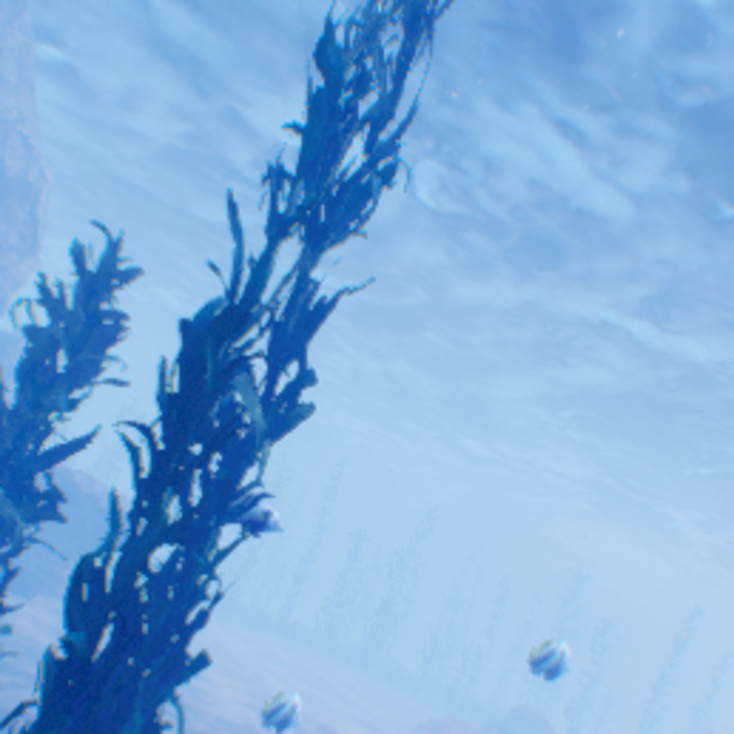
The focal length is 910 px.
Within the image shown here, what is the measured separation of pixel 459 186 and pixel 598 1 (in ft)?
25.3

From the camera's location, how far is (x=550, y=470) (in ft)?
154

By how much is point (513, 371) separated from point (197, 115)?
1496 cm

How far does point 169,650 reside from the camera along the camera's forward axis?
6.54 m

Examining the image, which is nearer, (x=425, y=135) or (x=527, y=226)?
(x=425, y=135)

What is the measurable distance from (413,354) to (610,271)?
48.7ft

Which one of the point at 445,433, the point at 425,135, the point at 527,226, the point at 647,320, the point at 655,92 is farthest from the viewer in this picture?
the point at 445,433

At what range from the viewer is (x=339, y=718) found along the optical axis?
856 inches

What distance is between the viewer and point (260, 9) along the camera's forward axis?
1885cm

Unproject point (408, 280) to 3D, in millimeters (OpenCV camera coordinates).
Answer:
(1320, -2571, 29449)

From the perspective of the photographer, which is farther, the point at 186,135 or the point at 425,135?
the point at 186,135

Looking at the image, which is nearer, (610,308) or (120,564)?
(120,564)

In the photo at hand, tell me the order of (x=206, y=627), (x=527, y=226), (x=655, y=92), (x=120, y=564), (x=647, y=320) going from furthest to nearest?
(x=206, y=627)
(x=647, y=320)
(x=527, y=226)
(x=655, y=92)
(x=120, y=564)

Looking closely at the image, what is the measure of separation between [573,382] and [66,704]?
28.2 meters

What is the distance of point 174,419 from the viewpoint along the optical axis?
603cm

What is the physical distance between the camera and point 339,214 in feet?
23.3

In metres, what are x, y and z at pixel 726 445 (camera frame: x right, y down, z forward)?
(12.54, 2.89, 31.48)

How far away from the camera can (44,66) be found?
2585 centimetres

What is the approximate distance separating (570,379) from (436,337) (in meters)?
5.13

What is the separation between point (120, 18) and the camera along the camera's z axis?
21556 mm

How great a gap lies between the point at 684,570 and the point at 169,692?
189 ft

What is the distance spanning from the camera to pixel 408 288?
30.2 m

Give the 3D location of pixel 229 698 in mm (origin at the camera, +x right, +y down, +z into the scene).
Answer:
(-2839, 6885, 18078)
